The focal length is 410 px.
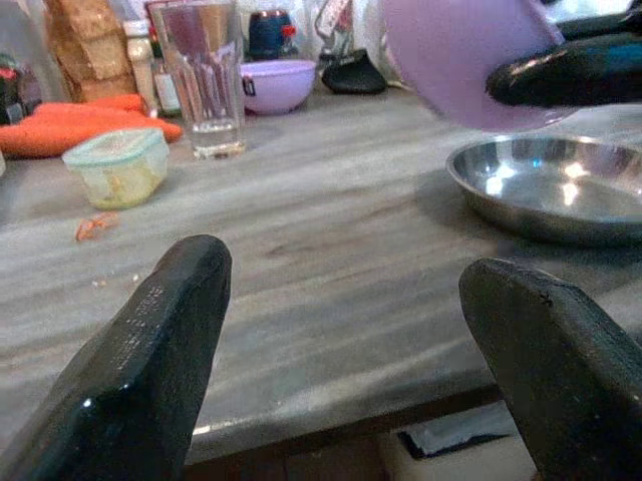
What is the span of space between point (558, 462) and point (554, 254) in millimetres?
197

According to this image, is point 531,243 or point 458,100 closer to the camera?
point 458,100

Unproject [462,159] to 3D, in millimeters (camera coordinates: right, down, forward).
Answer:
(105, -60, 307)

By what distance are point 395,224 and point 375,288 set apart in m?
0.074

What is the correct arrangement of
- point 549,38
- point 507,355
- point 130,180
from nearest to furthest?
point 507,355
point 549,38
point 130,180

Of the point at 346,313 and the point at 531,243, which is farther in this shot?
the point at 531,243

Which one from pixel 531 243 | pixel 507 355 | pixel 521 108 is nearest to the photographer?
pixel 507 355

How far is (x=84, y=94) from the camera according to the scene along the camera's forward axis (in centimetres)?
60.2

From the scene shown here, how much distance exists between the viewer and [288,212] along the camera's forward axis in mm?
309

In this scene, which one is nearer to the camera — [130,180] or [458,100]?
[458,100]

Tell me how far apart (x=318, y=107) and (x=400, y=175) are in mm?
322

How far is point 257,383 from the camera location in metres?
0.170

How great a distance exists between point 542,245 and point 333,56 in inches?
22.65

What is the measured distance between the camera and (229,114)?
0.430m

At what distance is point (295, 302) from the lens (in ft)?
0.706

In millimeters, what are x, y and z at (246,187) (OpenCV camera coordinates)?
(-69, -45, 360)

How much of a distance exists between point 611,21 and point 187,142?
1.426ft

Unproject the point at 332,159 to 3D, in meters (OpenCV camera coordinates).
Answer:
(0.008, -0.080, 0.410)

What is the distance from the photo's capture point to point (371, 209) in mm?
305

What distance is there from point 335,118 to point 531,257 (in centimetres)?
38.5

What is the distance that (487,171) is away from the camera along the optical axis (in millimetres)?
310

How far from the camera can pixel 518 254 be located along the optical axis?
9.43 inches

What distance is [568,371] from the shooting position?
66mm
